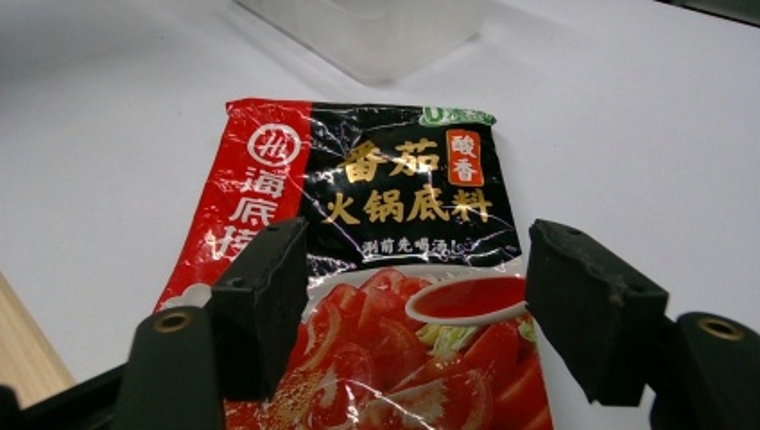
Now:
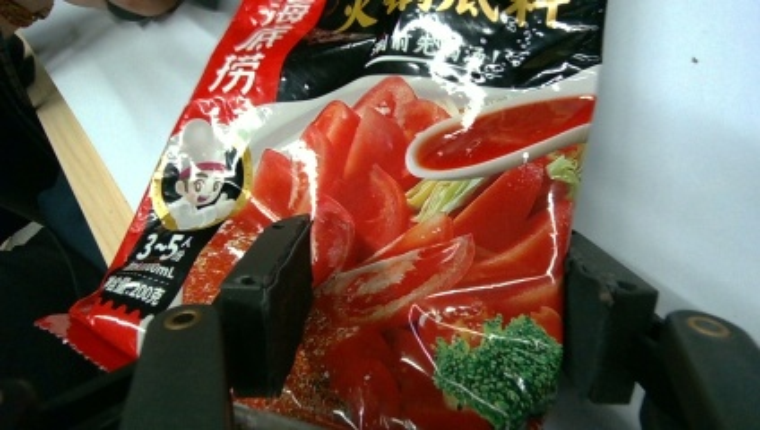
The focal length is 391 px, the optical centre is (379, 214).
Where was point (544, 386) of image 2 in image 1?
out of view
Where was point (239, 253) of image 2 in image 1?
hidden
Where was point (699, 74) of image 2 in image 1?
hidden
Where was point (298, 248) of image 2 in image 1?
on the gripper
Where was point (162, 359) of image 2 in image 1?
on the gripper
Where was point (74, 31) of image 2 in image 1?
out of view
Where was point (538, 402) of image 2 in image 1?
out of view
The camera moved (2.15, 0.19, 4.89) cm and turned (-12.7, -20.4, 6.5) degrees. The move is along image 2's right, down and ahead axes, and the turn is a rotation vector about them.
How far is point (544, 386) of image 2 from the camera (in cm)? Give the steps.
In image 1: out of view, so can't triangulate
Estimated depth ≈ 7.3 cm
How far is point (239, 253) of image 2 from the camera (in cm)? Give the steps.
In image 1: hidden, so can't triangulate
Estimated depth ≈ 11.9 cm
